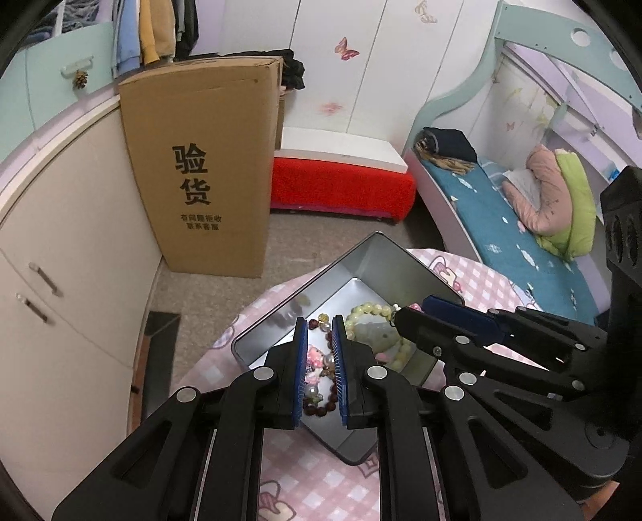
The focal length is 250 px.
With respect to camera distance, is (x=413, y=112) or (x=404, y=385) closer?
(x=404, y=385)

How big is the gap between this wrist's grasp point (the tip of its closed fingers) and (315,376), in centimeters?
6.6

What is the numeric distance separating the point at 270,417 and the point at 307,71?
1358mm

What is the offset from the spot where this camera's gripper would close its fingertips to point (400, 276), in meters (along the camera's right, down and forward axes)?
(0.071, -0.027, 0.071)

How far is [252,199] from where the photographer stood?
73.9 cm

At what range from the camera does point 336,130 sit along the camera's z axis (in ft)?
4.113

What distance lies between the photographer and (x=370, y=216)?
1.424m

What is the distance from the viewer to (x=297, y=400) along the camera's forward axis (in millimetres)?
72

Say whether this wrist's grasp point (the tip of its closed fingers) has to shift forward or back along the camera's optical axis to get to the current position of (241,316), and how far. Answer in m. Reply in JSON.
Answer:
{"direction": "forward", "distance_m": 0.070}

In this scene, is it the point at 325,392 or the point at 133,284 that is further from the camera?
the point at 133,284

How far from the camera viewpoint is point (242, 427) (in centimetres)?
5.4

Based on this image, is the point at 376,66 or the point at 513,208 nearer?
the point at 376,66

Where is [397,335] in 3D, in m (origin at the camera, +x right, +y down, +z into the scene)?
(0.071, 0.061, 0.206)

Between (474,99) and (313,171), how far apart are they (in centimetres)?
113.4

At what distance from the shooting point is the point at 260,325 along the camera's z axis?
0.133 m

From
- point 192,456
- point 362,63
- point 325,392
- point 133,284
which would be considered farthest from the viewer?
point 362,63

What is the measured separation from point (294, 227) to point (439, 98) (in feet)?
3.733

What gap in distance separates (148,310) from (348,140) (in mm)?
1269

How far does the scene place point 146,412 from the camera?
62.0cm

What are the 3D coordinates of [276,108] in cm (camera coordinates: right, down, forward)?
(-12.6, -50.1, 66.0)

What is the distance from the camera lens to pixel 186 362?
0.784m

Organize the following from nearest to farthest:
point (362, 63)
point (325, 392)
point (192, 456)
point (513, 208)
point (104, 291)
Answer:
point (192, 456) → point (325, 392) → point (104, 291) → point (362, 63) → point (513, 208)

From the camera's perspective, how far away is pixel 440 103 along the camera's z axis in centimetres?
106.5

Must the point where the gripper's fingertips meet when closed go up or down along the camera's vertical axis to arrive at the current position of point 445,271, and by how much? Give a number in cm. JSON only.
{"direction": "up", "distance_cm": 2.9}

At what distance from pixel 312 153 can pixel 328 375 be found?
105.4 cm

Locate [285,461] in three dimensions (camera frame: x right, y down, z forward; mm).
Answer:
(-23, 138, 136)

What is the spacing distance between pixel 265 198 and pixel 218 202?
164 mm
